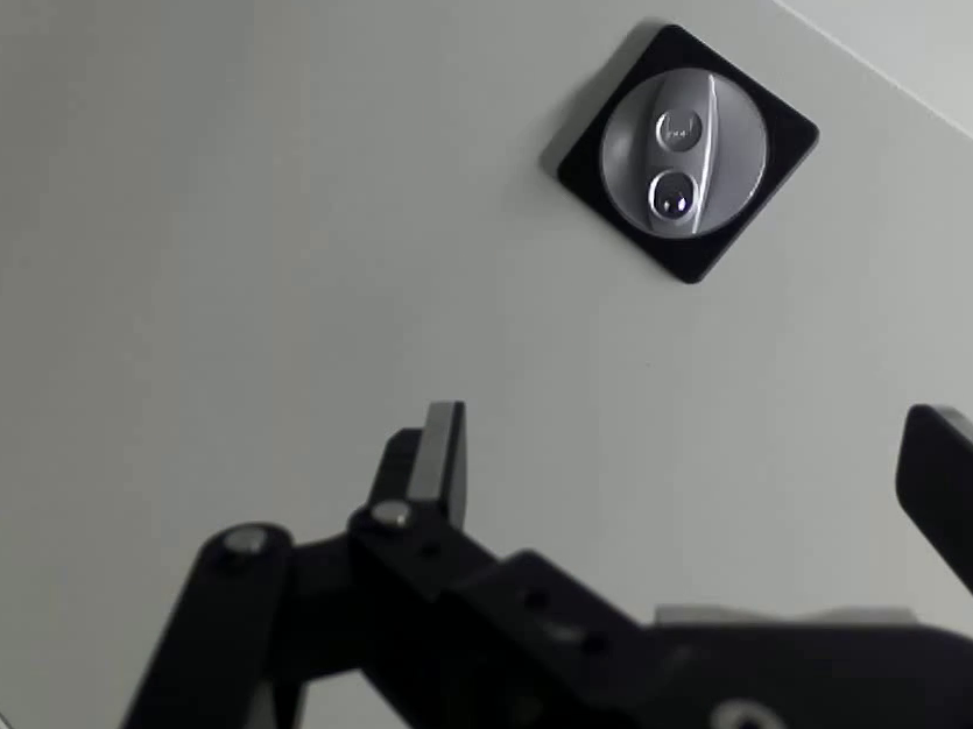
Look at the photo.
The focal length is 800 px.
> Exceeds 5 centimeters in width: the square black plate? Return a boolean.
True
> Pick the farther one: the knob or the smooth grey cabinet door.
The smooth grey cabinet door is the more distant one.
